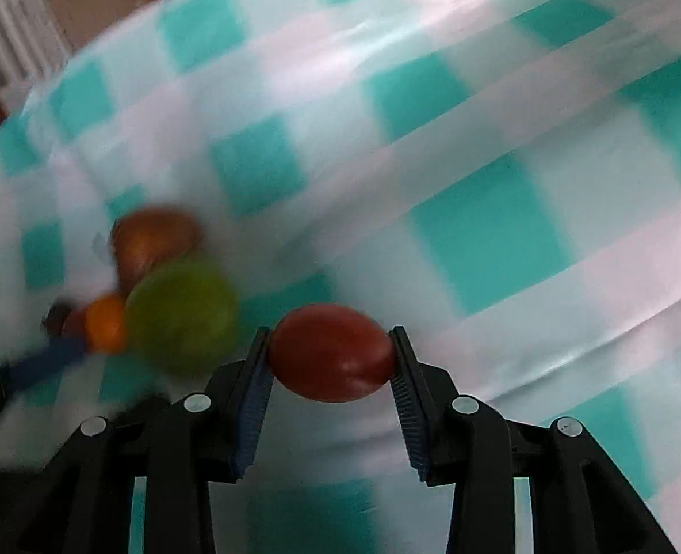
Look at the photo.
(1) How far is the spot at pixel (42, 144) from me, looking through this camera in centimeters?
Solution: approx. 21.4 centimeters
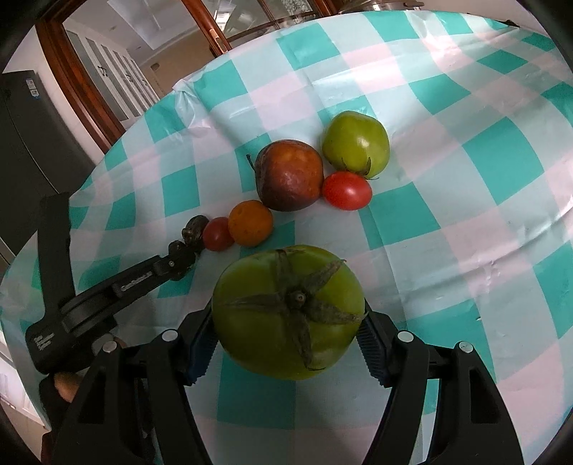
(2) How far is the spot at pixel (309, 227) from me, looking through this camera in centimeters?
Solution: approx. 18.9 centimeters
